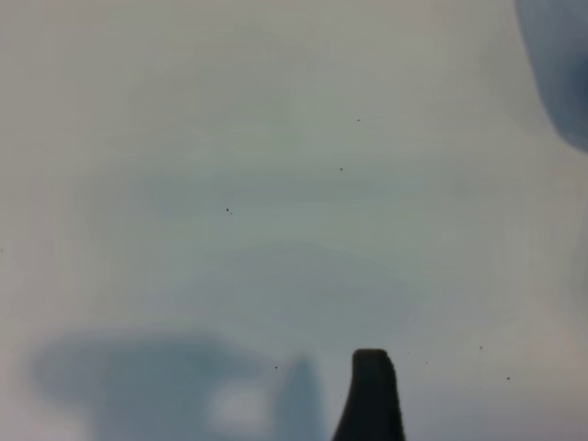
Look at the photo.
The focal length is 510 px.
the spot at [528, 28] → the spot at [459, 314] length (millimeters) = 272
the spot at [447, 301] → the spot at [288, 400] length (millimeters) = 113
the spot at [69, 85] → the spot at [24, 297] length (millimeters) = 171
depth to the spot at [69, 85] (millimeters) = 396
